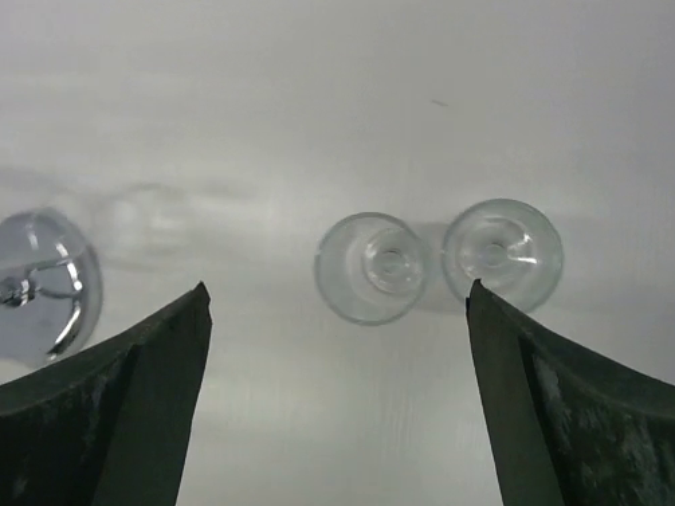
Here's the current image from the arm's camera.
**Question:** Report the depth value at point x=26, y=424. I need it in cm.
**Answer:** 6.9 cm from the camera.

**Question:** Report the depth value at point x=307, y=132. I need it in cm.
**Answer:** 43.6 cm from the camera.

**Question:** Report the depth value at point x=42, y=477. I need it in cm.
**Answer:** 7.3 cm from the camera.

